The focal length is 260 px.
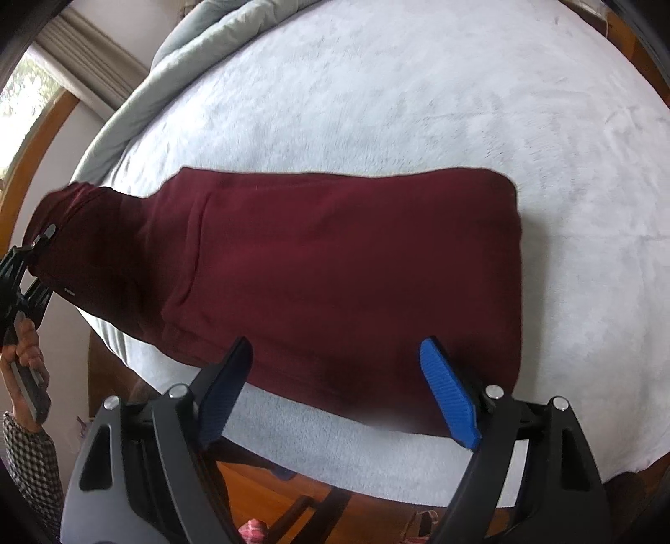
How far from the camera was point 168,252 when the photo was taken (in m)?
0.214

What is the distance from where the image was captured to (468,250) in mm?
127

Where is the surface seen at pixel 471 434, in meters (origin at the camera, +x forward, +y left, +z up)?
(0.061, -0.042, -0.049)

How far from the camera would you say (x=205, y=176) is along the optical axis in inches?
9.12

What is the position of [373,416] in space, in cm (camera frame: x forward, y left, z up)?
(14.3, -2.3, -8.6)

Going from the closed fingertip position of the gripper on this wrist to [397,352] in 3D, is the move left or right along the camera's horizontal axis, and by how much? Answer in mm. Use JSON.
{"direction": "right", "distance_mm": 32}

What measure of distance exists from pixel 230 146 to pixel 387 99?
208 millimetres

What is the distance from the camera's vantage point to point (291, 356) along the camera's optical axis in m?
0.158

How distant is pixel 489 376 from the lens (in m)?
0.114

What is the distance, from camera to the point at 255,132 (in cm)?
28.2

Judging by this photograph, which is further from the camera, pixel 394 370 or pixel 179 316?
pixel 179 316

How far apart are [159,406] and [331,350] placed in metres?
0.104

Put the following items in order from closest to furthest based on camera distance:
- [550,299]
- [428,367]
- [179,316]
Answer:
[428,367] → [550,299] → [179,316]

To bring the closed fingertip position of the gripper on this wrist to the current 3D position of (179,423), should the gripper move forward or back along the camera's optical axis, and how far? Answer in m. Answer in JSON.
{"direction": "back", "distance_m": 0.073}

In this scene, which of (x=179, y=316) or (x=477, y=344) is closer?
(x=477, y=344)

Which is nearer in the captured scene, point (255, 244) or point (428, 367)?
point (428, 367)

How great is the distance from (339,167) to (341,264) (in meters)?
0.116

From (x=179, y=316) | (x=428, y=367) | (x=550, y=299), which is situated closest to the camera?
(x=428, y=367)

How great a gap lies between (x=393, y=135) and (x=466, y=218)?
0.132 meters

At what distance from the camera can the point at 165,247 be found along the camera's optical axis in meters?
0.216

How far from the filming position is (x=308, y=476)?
15.8cm

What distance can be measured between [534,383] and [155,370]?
1.220 ft

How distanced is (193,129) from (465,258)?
0.489m

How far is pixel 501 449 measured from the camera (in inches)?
1.87

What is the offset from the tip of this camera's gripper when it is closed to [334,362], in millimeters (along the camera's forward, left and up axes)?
(19, 2, -14)

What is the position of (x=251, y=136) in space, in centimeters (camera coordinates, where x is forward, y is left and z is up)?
(28.3, 11.1, 18.4)

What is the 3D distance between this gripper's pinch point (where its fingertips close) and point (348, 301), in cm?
3.0
